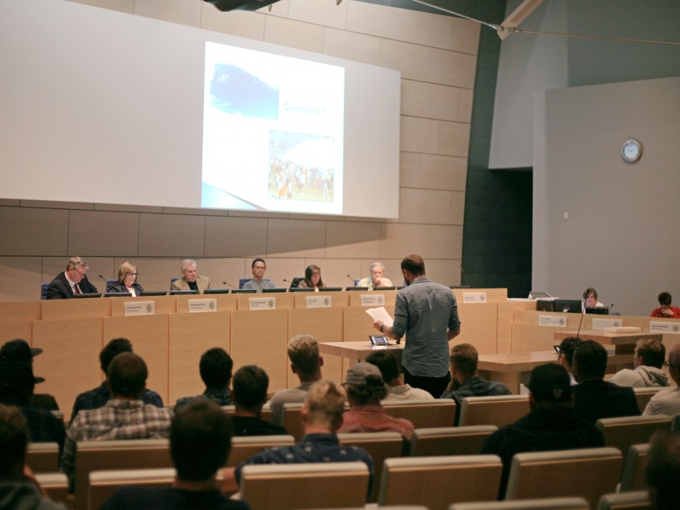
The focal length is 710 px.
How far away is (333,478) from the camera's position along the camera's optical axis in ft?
6.38

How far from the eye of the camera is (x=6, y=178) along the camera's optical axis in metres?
7.08

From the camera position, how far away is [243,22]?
30.3ft

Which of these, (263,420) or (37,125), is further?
(37,125)

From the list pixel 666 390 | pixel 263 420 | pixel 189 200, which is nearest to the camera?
pixel 263 420

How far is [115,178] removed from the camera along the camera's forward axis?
308 inches

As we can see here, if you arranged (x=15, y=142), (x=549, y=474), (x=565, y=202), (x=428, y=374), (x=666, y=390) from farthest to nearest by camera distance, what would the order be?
(x=565, y=202), (x=15, y=142), (x=428, y=374), (x=666, y=390), (x=549, y=474)

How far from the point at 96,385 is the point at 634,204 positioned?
25.0 feet

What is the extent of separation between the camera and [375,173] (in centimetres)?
1035

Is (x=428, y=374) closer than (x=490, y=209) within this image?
Yes

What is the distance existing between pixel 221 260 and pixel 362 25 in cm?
414

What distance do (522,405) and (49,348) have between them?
3817mm

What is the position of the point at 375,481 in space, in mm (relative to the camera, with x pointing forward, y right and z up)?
(2580, 127, -820)

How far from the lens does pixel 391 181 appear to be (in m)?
10.6

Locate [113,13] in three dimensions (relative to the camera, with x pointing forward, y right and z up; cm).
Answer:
(777, -247, 265)

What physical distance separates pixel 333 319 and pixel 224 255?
2.66 metres

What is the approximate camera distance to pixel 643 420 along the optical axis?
285cm

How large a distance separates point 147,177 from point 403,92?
462 cm

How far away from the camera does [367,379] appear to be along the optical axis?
9.26 feet

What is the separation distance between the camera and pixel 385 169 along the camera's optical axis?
10480 mm

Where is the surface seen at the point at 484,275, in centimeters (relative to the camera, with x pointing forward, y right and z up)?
(1223, 246, -34)

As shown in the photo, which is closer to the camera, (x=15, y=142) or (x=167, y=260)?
(x=15, y=142)

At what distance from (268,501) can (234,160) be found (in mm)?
7175
